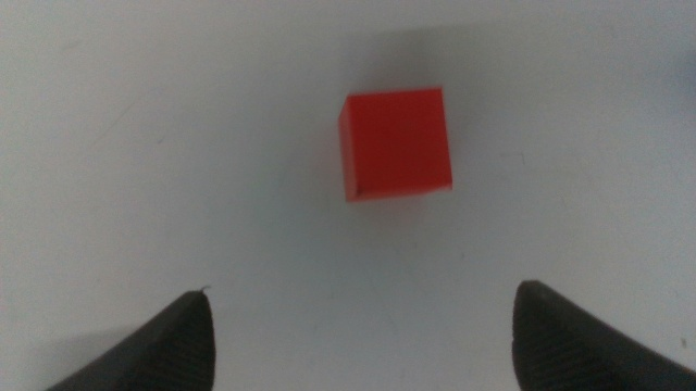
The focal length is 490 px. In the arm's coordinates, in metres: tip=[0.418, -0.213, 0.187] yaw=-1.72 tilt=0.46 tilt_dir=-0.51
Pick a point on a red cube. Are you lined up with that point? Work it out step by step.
Red cube: at (395, 151)
Spot straight below the gripper: (308, 268)
Error right in the image ≈ 0.041 m
Error up in the image ≈ 0.061 m
Image right, in the arm's axes = (cos(yaw), sin(yaw)) = (cos(-1.72), sin(-1.72)) = (-0.149, -0.989)
Image up, in the arm's axes = (-sin(yaw), cos(yaw)) = (0.989, -0.149)
Move = error right × image right + error up × image up = 0.041 × (-0.149, -0.989) + 0.061 × (0.989, -0.149) = (0.054, -0.050) m
New position = tip + move = (0.418, -0.213) + (0.054, -0.050) = (0.472, -0.263) m
Length of the move = √(0.054² + (-0.050)²) = 0.074 m
Lined up (within 0.02 m)? 0.074 ≥ 0.02, so no
